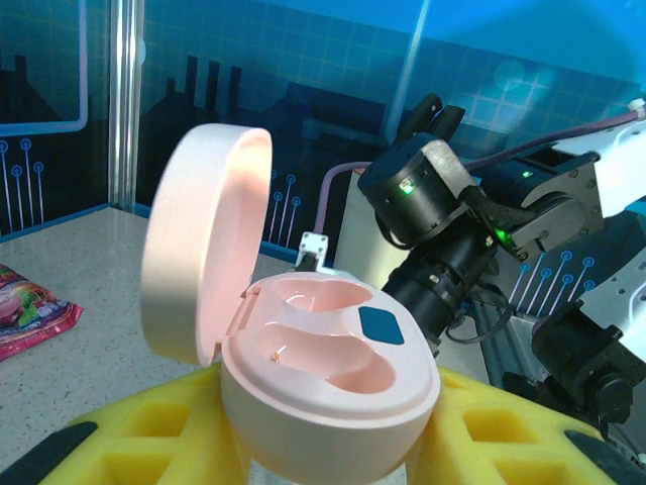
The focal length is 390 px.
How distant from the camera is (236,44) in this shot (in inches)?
26.80

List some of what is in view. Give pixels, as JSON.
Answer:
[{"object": "open pink charging case", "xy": [328, 388]}]

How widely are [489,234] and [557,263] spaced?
1.500 feet

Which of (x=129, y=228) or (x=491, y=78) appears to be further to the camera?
(x=129, y=228)

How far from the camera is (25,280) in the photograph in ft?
1.411

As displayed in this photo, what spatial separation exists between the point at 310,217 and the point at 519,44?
438 mm

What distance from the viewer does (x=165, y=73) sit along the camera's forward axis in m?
0.725

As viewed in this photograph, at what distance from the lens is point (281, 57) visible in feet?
2.199

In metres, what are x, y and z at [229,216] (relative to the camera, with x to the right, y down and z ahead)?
(-0.023, -0.006, 0.098)

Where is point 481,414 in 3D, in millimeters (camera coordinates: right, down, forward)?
(28, 30, 68)

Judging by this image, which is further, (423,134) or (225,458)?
(423,134)

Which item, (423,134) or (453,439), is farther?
(423,134)

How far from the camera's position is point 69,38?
61.7cm

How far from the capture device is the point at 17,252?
1.805 ft

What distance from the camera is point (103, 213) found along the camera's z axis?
728 mm

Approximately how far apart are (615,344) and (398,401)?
0.381 m

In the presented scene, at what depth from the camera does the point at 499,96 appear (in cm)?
61.4

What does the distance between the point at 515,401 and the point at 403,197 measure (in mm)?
213
